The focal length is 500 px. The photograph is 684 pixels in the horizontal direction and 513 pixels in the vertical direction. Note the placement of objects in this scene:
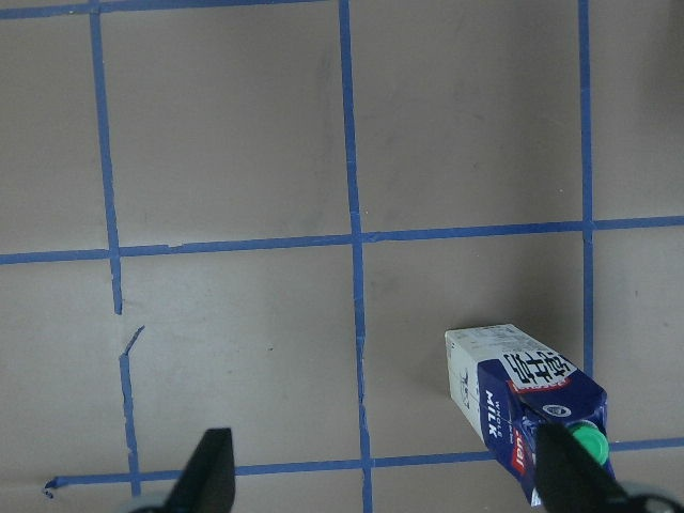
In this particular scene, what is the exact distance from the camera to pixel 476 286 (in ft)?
1.678

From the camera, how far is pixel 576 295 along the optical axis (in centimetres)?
51.4

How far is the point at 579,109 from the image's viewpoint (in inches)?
19.50

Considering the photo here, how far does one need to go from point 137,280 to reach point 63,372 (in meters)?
0.125

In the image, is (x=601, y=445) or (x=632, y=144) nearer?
(x=601, y=445)

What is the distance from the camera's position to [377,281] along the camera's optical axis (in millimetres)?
509

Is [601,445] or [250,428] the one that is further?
[250,428]

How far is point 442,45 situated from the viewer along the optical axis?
19.15 inches

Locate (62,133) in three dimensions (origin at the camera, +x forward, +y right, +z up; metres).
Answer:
(0.487, -0.277, 0.122)

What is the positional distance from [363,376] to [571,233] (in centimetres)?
25.9

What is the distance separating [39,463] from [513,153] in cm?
58.8

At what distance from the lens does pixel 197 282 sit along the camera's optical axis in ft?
1.657

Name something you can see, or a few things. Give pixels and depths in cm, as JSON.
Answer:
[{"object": "milk", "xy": [529, 401], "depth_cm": 35.0}]

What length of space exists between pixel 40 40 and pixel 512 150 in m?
0.475

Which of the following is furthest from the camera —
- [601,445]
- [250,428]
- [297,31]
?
[250,428]

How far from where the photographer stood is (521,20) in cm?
48.6

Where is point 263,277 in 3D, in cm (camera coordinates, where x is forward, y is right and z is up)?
(50.6, -8.2, -2.1)

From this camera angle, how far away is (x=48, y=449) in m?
0.519
